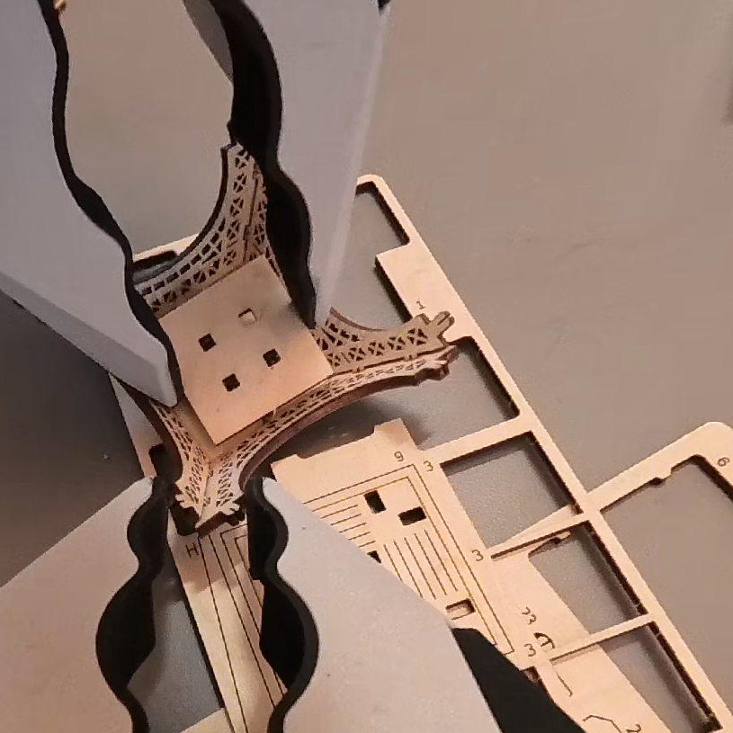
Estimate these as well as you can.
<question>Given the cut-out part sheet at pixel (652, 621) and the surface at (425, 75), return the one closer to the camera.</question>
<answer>the cut-out part sheet at pixel (652, 621)</answer>
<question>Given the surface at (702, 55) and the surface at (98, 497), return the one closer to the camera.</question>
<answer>the surface at (98, 497)</answer>
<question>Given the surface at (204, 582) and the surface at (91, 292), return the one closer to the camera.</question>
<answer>the surface at (91, 292)</answer>
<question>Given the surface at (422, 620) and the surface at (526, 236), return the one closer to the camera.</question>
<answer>the surface at (422, 620)</answer>
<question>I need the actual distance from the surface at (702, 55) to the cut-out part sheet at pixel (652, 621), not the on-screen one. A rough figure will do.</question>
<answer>18 centimeters</answer>
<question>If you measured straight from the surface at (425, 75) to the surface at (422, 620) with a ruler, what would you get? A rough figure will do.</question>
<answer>20 centimeters</answer>
